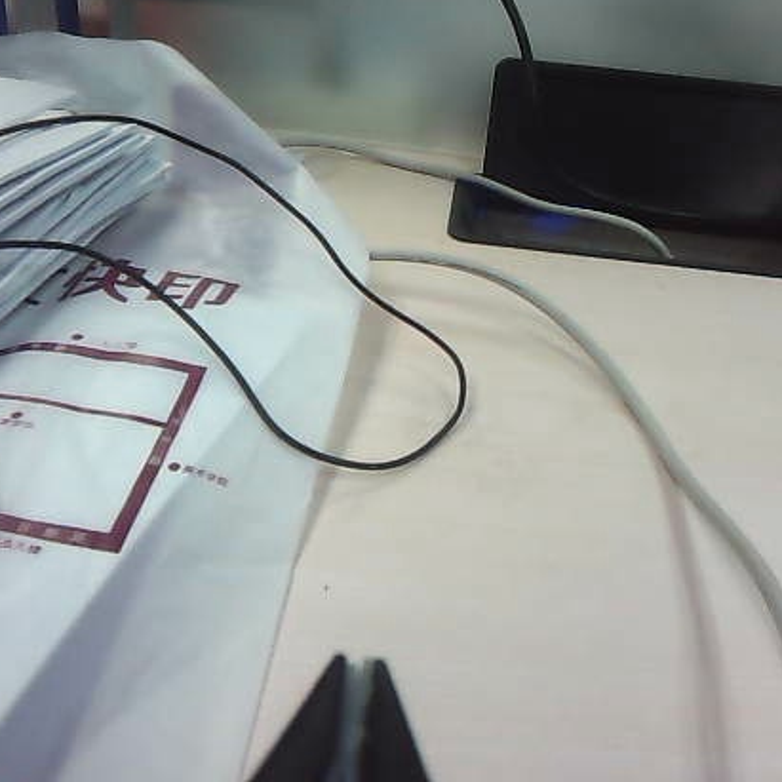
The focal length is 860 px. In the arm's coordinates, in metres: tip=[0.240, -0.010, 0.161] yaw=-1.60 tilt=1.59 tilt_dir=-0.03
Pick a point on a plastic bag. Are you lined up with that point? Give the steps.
Plastic bag: at (65, 497)
Where the gripper would land if it went straight down: below the image
Error right in the image ≈ -0.112 m
Error up in the image ≈ 0.161 m
Image right, in the arm's axes = (cos(yaw), sin(yaw)) = (cos(-1.60), sin(-1.60)) = (-0.029, -1.000)
Image up, in the arm's axes = (-sin(yaw), cos(yaw)) = (1.000, -0.029)
Move = error right × image right + error up × image up = -0.112 × (-0.029, -1.000) + 0.161 × (1.000, -0.029) = (0.164, 0.107) m
Goal = tip + move = (0.240, -0.010) + (0.164, 0.107) = (0.404, 0.097) m
Distance to move = √(0.164² + 0.107²) = 0.196 m
Lined up (within 0.02 m)? 0.196 ≥ 0.02, so no
